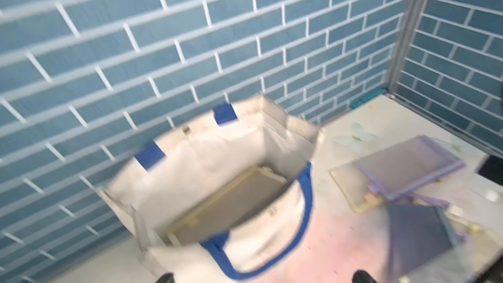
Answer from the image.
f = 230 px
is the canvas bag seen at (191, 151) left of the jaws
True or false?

true

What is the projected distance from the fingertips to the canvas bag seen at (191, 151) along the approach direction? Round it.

approximately 32cm

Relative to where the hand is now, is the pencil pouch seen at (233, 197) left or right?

left

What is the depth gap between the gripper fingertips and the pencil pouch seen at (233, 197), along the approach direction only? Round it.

approximately 33cm

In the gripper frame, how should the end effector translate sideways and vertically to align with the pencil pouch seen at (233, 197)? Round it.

left 7cm and down 24cm

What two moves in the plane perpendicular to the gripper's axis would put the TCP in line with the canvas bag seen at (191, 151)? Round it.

left 14cm and down 13cm

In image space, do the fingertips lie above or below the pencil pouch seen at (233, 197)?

below

